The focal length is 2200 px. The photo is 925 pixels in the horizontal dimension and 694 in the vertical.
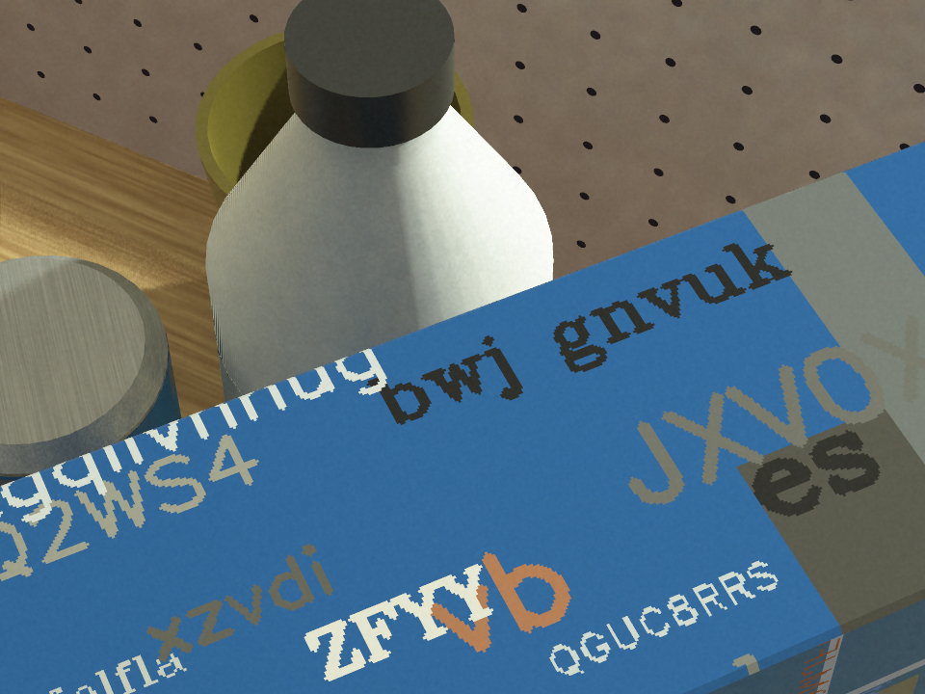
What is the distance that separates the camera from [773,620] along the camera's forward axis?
242 mm

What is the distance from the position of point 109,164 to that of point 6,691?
0.410m

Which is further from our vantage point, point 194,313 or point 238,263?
point 194,313

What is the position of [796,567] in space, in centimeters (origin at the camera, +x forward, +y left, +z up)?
(24.6, -3.7, -2.5)

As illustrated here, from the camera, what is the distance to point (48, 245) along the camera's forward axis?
615 mm

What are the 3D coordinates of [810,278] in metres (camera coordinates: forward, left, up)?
(0.271, -0.043, 0.008)

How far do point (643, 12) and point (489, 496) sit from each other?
481mm

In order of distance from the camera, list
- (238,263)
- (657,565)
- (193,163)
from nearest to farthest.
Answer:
(657,565) → (238,263) → (193,163)

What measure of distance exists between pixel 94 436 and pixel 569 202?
408 mm

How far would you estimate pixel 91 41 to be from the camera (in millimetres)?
873

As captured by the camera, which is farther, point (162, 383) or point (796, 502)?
point (162, 383)

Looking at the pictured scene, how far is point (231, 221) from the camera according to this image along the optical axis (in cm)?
42.6

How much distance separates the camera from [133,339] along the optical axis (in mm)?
428

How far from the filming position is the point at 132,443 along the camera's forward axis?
256 mm

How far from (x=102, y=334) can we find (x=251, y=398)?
0.175m

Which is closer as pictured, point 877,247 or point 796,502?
point 796,502

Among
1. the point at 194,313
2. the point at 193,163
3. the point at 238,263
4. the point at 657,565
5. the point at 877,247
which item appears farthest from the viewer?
the point at 193,163

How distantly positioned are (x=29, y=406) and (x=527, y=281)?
0.098 metres

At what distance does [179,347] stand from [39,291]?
0.160 meters

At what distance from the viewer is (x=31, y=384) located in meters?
0.421

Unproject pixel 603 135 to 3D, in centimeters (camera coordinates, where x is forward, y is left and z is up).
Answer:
(76.6, -4.9, 7.4)

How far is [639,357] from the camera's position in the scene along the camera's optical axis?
26.3 cm

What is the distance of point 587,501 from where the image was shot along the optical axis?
25.1 centimetres
